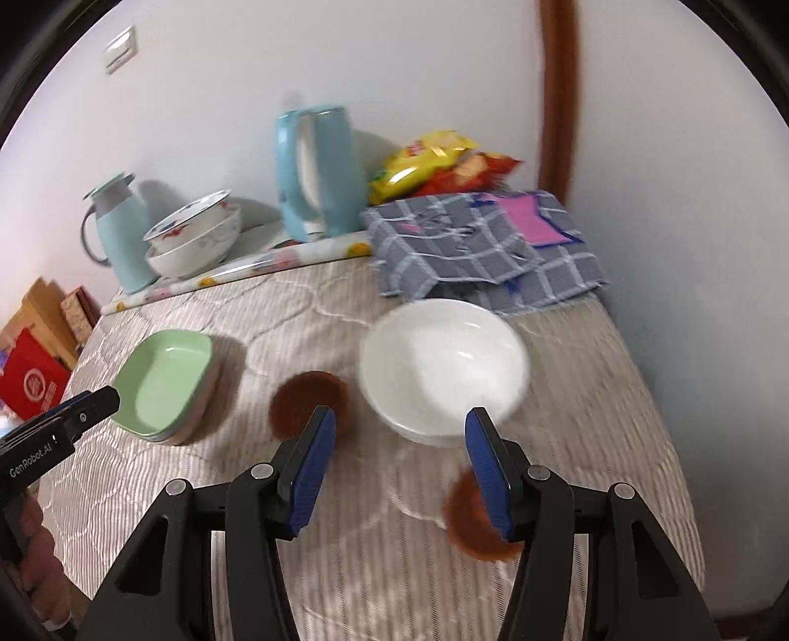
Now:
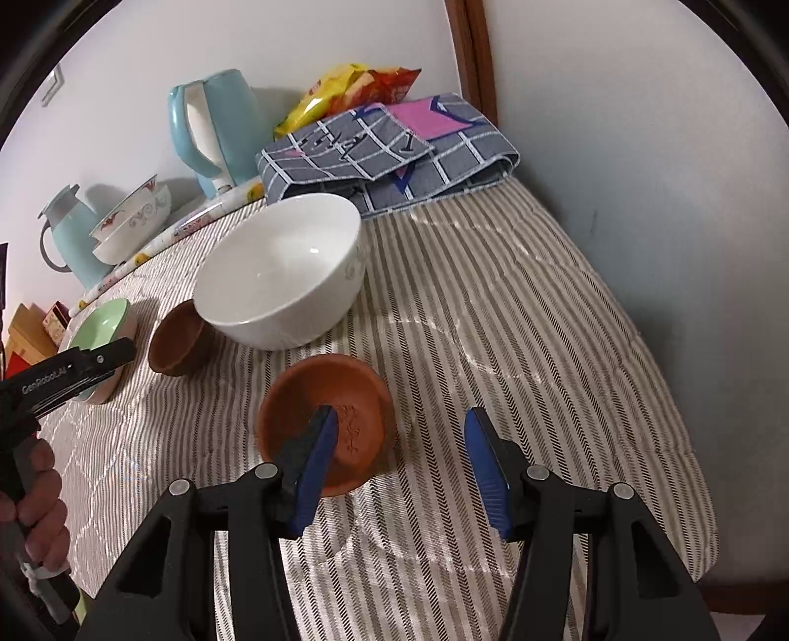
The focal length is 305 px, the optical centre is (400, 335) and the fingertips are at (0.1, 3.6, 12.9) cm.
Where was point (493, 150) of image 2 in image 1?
[589, 274]
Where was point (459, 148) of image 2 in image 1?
[562, 264]
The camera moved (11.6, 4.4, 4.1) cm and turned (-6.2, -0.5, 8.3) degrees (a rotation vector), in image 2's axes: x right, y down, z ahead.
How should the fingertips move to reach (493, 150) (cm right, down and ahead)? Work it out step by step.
In image 1: (589, 274)
Lens distortion: too large to triangulate
Depth ~ 23.8 cm
Right of the camera ~ 8.7 cm
Down from the camera ~ -17.4 cm
Offset = (right, down, depth) - fingertips = (8.7, -17.4, 23.8) - (0.1, 3.6, 12.9) = (8.6, -21.0, 10.9) cm
Between the fingers? no
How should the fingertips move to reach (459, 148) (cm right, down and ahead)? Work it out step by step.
In image 1: (562, 264)
Lens distortion: too large to triangulate
Depth ~ 25.9 cm
Right of the camera ~ 5.9 cm
Down from the camera ~ -18.8 cm
Offset = (right, down, depth) - fingertips = (5.9, -18.8, 25.9) - (0.1, 3.6, 12.9) = (5.8, -22.4, 13.0) cm
Between the fingers? no
